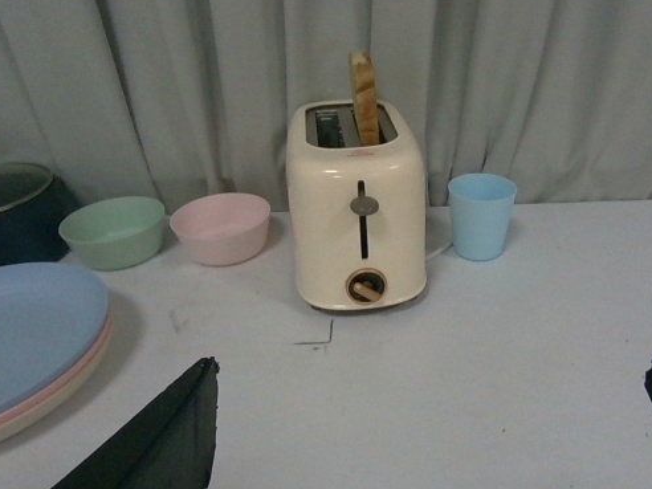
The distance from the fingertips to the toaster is 35.7 cm.
